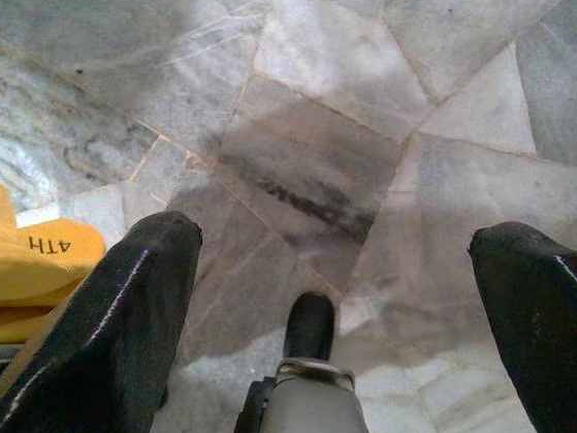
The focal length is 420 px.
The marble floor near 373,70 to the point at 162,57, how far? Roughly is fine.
35cm
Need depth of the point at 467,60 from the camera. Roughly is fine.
66cm
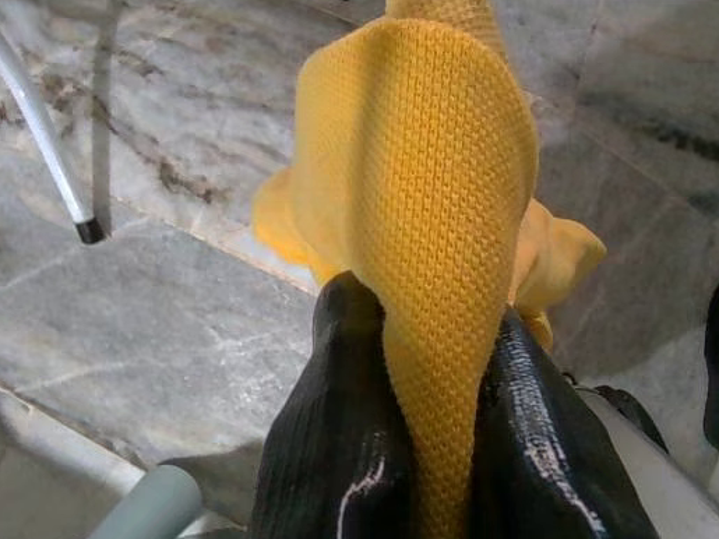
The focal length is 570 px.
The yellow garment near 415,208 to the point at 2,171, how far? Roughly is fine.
85cm
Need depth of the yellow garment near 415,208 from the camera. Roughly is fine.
6cm
